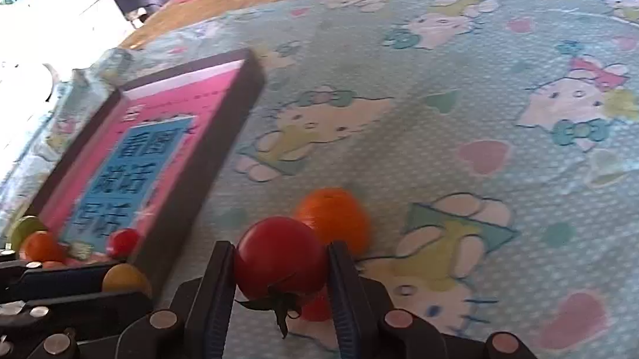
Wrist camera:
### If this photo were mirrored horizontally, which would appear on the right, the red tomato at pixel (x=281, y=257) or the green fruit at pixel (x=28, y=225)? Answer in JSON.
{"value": "the green fruit"}

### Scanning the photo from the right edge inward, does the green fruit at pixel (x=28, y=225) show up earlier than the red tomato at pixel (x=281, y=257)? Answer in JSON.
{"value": "no"}

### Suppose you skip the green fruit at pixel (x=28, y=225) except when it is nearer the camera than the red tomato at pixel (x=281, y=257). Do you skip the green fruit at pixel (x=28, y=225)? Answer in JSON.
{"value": "yes"}

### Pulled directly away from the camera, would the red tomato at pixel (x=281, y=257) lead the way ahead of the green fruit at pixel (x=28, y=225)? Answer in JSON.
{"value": "no"}

